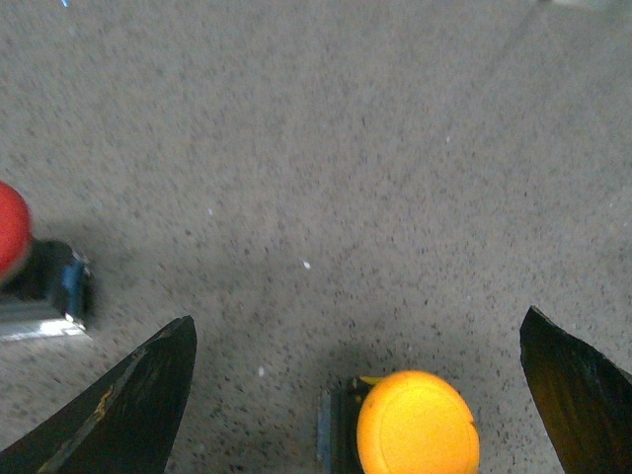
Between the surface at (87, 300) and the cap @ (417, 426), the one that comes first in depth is the cap @ (417, 426).
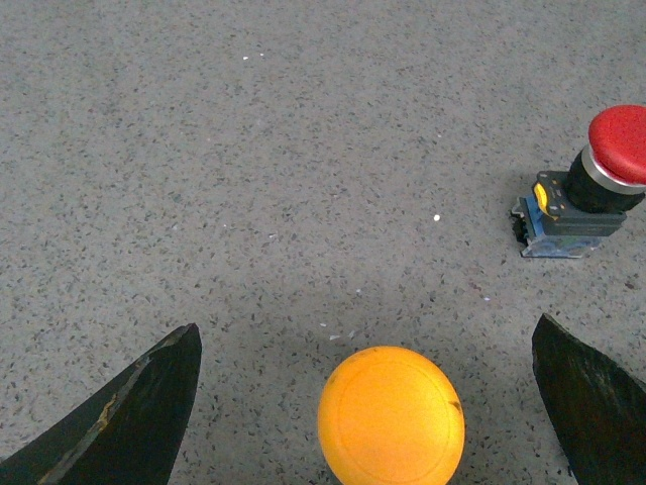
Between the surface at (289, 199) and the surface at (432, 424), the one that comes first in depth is the surface at (432, 424).
